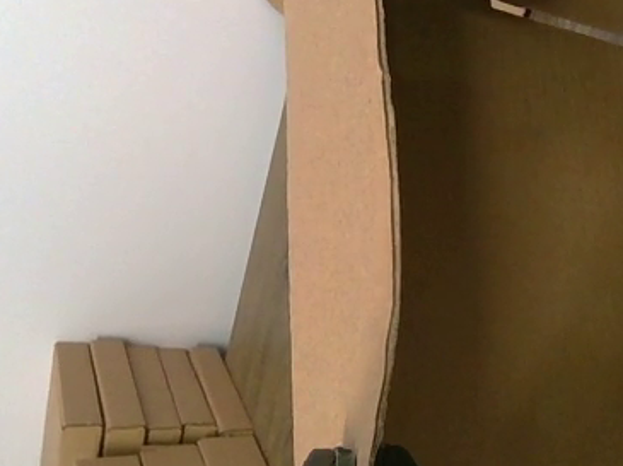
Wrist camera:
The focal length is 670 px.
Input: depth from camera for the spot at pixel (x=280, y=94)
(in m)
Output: 0.653 metres
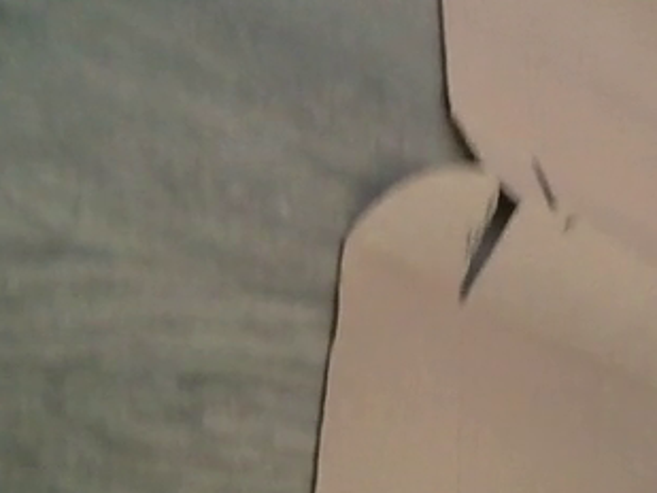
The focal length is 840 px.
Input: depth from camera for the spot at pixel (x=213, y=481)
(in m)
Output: 0.258 metres
